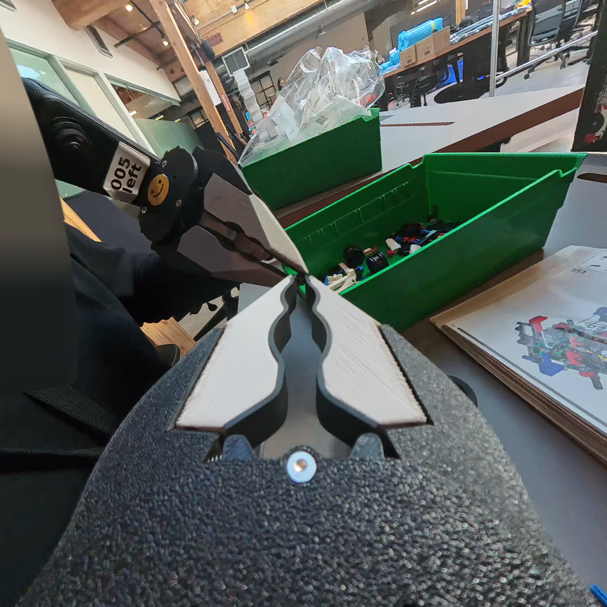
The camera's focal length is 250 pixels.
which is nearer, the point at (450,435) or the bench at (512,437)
The point at (450,435)
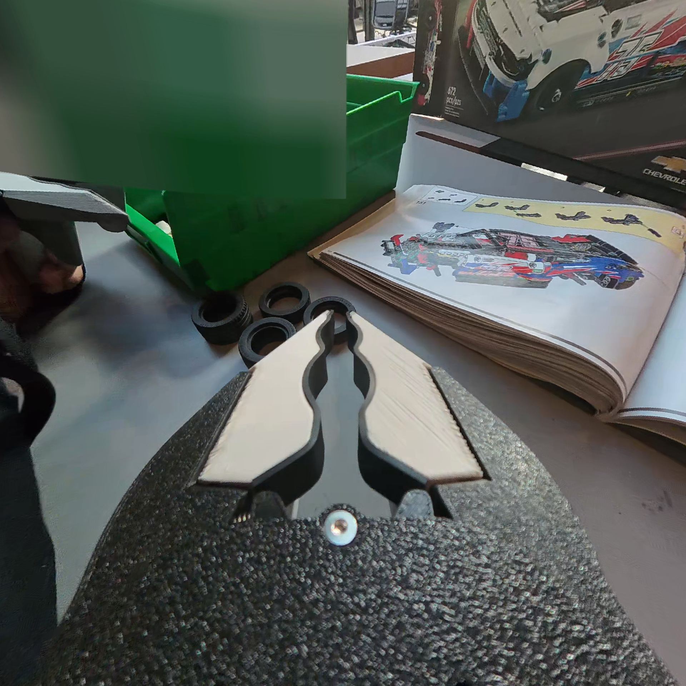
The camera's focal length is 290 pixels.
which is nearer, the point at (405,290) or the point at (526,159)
The point at (405,290)
